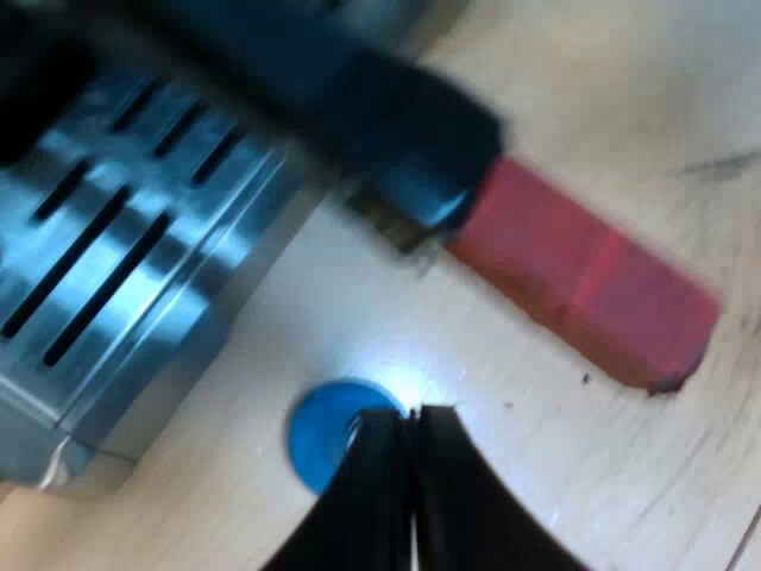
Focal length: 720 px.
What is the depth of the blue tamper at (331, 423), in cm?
28.2
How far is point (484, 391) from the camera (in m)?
0.315
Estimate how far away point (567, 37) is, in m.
0.355
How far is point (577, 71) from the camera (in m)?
0.353
